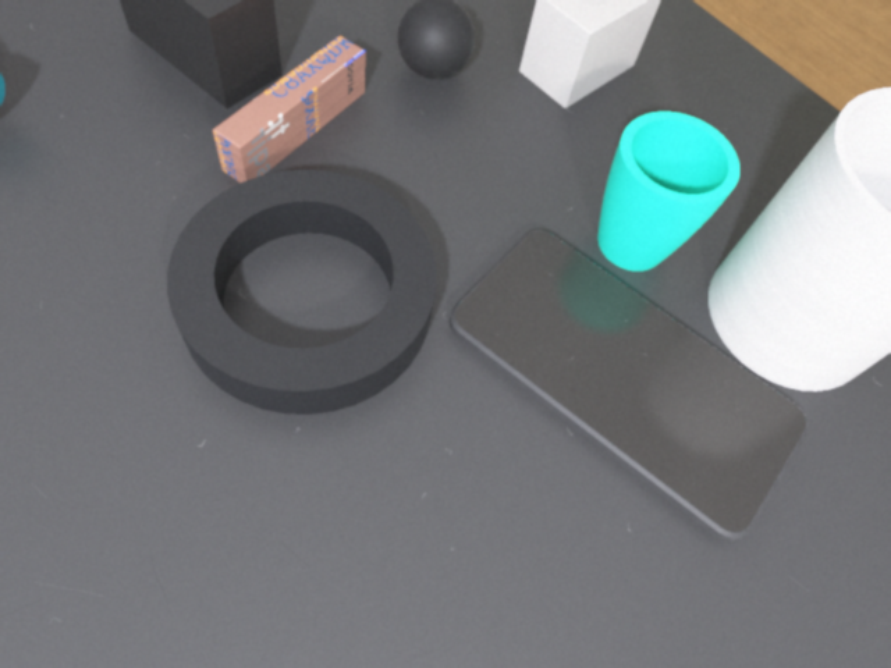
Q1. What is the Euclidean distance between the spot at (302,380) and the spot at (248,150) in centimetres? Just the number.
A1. 12.4

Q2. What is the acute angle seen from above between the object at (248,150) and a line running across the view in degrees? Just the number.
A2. 54

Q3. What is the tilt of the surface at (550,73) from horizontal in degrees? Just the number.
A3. 90

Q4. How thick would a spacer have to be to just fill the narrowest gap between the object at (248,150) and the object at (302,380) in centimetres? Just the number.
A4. 1.5

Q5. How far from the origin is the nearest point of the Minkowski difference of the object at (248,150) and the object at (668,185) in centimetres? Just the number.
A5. 14.4

